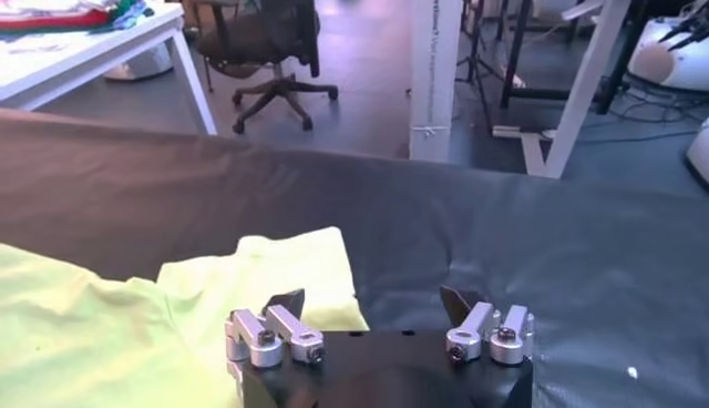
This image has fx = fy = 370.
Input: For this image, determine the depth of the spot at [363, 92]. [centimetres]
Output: 221.5
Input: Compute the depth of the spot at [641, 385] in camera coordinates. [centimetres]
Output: 22.1
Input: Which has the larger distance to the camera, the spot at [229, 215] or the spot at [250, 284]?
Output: spot at [229, 215]
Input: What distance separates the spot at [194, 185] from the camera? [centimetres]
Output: 38.6
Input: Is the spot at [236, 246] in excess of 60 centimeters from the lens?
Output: No.
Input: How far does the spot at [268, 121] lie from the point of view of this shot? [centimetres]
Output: 203.8
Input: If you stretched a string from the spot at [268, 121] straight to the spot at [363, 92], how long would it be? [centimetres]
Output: 60.5
